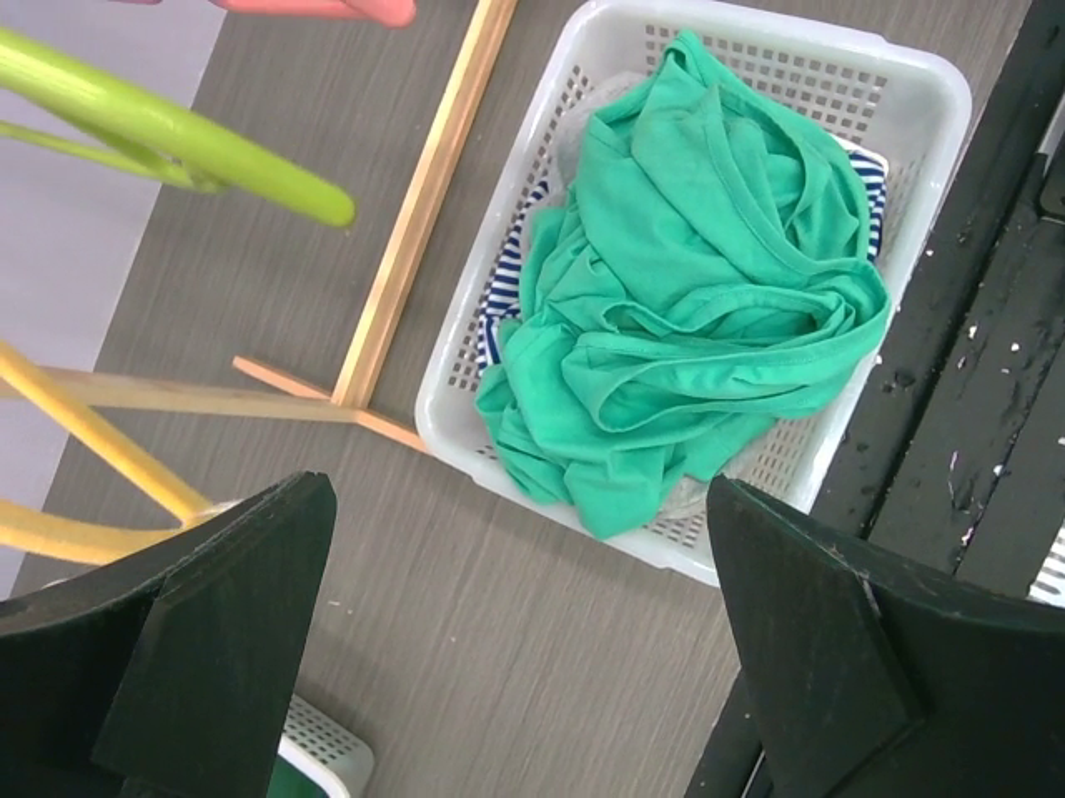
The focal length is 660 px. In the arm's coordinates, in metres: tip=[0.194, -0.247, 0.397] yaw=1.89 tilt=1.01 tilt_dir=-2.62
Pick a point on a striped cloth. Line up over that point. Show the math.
Striped cloth: pixel (501, 298)
Where the gripper would land: (649, 473)
Error right in the image ≈ -0.106 m
Error up in the image ≈ 0.122 m
Image right, in the arm's axes = (cos(yaw), sin(yaw)) = (cos(1.89), sin(1.89)) = (-0.314, 0.949)
Image up, in the arm's axes = (-sin(yaw), cos(yaw)) = (-0.949, -0.314)
Move = error right × image right + error up × image up = -0.106 × (-0.314, 0.949) + 0.122 × (-0.949, -0.314) = (-0.082, -0.139) m
Target = tip + move = (0.194, -0.247) + (-0.082, -0.139) = (0.112, -0.386) m
Distance to move = √((-0.082)² + (-0.139)²) = 0.161 m
Lined up before the move (within 0.02 m)? 0.161 ≥ 0.02, so no
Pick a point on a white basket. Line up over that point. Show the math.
White basket: pixel (889, 98)
Where the gripper would land: (649, 473)
Error right in the image ≈ 0.151 m
Error up in the image ≈ 0.236 m
Image right, in the arm's axes = (cos(yaw), sin(yaw)) = (cos(1.89), sin(1.89)) = (-0.314, 0.949)
Image up, in the arm's axes = (-sin(yaw), cos(yaw)) = (-0.949, -0.314)
Move = error right × image right + error up × image up = 0.151 × (-0.314, 0.949) + 0.236 × (-0.949, -0.314) = (-0.271, 0.069) m
Target = tip + move = (0.194, -0.247) + (-0.271, 0.069) = (-0.077, -0.178) m
Distance to move = √((-0.271)² + 0.069²) = 0.280 m
Lined up before the move (within 0.02 m)? 0.280 ≥ 0.02, so no
